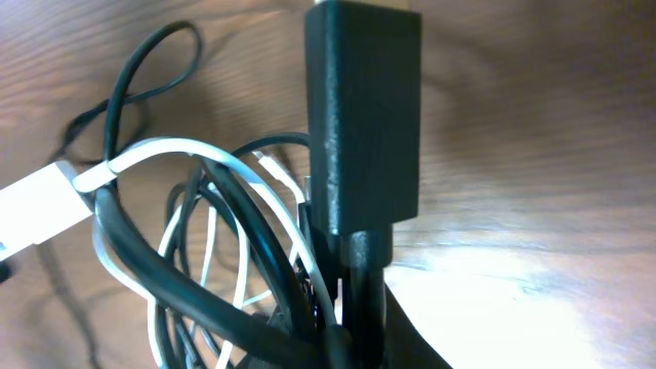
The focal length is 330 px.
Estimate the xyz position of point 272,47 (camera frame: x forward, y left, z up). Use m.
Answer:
(0.221, 0.035, 0.090)

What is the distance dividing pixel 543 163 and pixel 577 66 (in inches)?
1.82

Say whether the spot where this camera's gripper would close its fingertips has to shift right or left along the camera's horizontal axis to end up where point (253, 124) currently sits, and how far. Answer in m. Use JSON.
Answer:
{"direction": "left", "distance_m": 0.049}

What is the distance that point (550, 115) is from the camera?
0.513 ft

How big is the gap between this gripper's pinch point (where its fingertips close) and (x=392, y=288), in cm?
10.8

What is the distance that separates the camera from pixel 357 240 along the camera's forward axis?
0.218 feet

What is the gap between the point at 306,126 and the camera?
0.212 meters

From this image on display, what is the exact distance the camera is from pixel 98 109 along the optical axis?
302mm

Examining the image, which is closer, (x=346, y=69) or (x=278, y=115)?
(x=346, y=69)

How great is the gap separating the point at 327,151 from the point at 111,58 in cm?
31.8

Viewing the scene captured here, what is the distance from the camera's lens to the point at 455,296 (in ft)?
0.581

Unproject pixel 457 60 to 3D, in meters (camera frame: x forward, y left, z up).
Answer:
(0.173, -0.069, 0.064)

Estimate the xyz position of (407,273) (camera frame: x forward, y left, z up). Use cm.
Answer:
(18.8, -4.7, -5.1)

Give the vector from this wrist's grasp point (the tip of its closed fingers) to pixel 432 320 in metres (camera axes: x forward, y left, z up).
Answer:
(0.088, -0.059, -0.041)

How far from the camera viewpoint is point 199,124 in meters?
0.250

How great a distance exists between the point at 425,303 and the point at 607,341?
0.080 meters

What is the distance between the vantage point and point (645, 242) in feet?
0.470

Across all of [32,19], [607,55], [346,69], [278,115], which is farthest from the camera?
[32,19]

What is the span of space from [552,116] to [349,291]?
145 mm

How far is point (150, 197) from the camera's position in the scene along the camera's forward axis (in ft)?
0.904

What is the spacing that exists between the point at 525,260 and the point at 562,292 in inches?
0.81

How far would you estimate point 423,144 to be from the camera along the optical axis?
7.15 inches

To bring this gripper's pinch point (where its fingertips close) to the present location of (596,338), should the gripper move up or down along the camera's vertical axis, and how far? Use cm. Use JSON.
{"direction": "down", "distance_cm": 3.7}

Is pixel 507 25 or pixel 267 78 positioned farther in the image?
pixel 267 78

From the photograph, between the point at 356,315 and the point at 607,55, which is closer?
the point at 356,315

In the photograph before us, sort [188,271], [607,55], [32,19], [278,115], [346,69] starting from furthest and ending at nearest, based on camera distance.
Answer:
[32,19], [188,271], [278,115], [607,55], [346,69]

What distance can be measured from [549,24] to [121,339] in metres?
0.389
